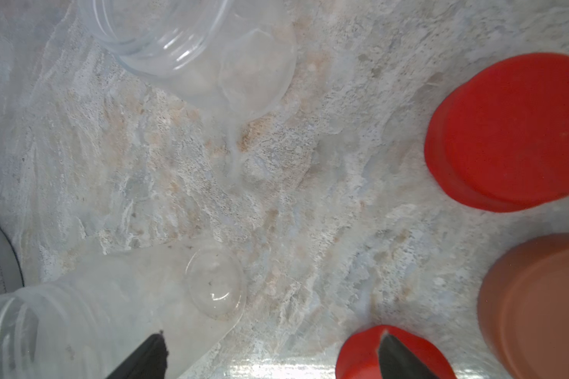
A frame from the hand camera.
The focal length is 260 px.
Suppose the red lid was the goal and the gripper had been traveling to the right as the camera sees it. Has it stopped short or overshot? stopped short
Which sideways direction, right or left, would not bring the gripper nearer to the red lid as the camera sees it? left
